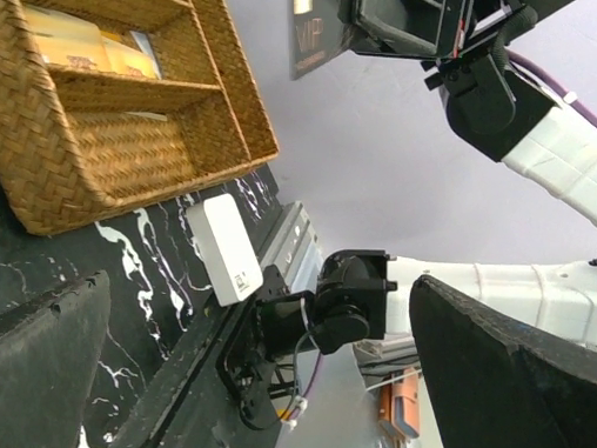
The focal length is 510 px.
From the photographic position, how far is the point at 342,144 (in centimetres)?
74.4

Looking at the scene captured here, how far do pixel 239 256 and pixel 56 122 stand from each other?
0.265m

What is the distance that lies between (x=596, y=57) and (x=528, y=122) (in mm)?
355

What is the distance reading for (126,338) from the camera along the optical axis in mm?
358

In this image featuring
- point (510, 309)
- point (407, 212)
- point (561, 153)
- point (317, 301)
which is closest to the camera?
point (561, 153)

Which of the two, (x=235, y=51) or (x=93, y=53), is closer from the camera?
(x=93, y=53)

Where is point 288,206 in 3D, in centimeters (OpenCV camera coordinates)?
(-1.7, -2.7, 78.7)

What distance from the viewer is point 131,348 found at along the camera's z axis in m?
0.360

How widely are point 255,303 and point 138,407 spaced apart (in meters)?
0.209

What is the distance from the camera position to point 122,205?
29.9 cm

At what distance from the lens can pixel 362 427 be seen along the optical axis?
753 mm

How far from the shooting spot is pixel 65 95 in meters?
0.333

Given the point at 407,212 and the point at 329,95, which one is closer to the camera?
the point at 329,95

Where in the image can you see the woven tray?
(131, 184)

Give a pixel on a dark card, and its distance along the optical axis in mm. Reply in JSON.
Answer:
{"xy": [315, 9], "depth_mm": 194}

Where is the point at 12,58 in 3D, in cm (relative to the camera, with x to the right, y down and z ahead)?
(-16.0, -9.3, 27.2)

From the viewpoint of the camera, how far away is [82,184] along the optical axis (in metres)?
0.277

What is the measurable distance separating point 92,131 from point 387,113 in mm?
439

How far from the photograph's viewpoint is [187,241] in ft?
1.560
